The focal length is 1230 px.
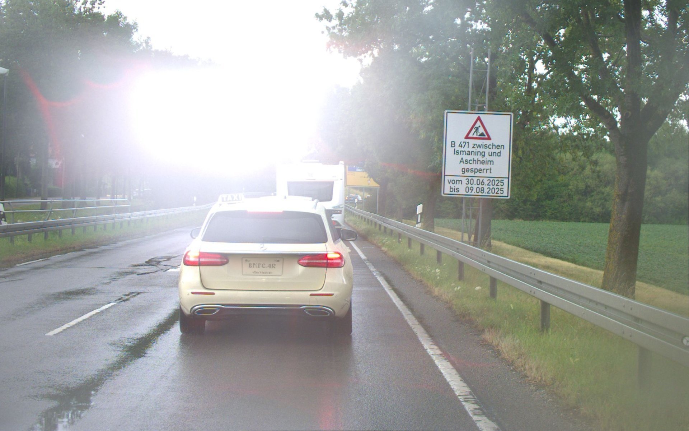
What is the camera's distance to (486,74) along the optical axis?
141 feet

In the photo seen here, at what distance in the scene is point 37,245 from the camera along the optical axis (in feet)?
102

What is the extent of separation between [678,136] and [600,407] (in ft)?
67.9

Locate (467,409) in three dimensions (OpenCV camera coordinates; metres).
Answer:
(0.89, 1.40, 8.73)

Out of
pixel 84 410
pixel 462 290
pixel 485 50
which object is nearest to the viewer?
pixel 84 410

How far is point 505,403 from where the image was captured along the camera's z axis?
9.09 meters

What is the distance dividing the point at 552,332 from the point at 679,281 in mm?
30105

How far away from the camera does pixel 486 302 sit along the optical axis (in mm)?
16284

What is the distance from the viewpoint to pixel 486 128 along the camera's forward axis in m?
35.9

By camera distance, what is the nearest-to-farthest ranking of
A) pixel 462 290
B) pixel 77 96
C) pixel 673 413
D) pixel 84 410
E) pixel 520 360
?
1. pixel 673 413
2. pixel 84 410
3. pixel 520 360
4. pixel 462 290
5. pixel 77 96

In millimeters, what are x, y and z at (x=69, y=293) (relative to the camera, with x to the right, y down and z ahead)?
(-4093, 1230, 18441)

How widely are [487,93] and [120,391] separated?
97.6ft

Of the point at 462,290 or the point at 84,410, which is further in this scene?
the point at 462,290

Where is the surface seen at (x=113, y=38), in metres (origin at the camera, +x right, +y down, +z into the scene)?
(-12.94, -9.72, 69.67)

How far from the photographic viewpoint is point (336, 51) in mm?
41716

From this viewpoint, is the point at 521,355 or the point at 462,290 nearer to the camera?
the point at 521,355

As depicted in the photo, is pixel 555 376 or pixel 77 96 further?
pixel 77 96

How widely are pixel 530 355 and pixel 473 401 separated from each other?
2296mm

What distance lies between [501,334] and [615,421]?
518 centimetres

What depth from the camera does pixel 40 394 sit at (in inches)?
364

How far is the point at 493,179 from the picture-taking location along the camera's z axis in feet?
118

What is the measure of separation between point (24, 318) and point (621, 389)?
8.37 meters

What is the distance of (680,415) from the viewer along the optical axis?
8243 millimetres
